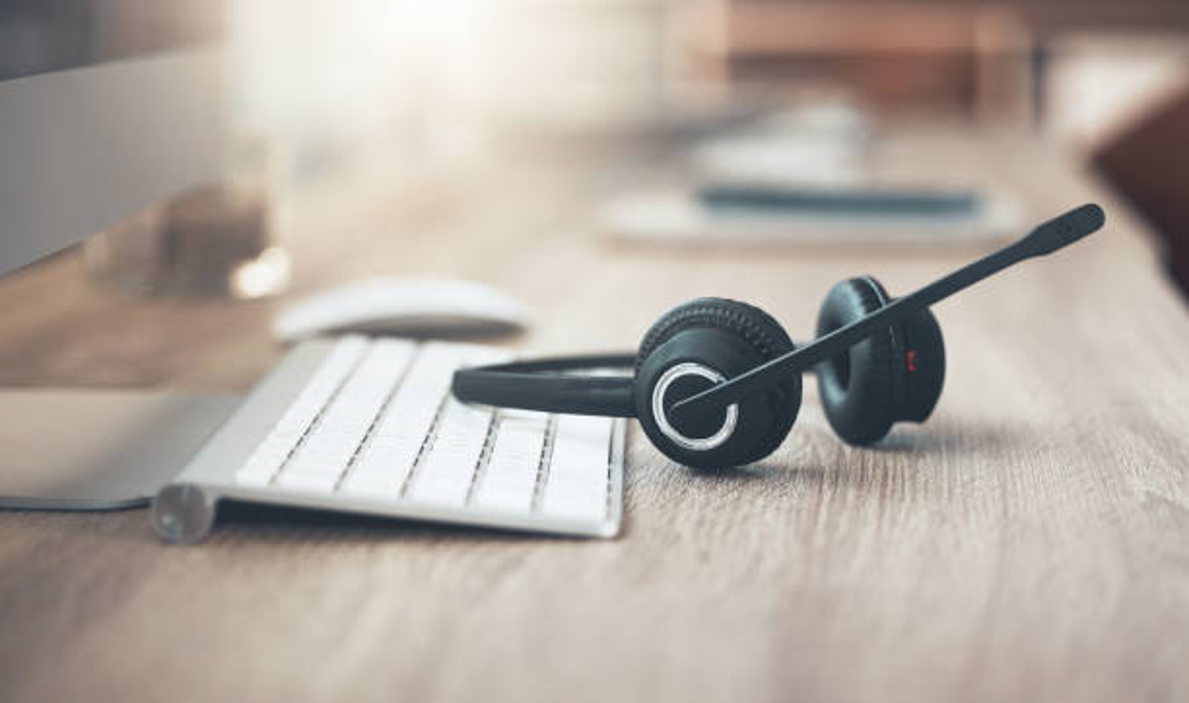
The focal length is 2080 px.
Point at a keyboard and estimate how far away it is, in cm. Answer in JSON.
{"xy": [399, 449], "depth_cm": 65.8}
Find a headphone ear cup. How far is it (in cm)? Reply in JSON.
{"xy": [859, 366], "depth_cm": 67.8}
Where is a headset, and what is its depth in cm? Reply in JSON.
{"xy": [762, 368], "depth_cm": 64.4}
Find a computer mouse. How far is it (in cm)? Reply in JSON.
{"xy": [403, 309], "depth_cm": 86.9}
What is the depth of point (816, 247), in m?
1.103
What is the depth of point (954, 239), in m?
1.093
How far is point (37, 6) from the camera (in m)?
0.688
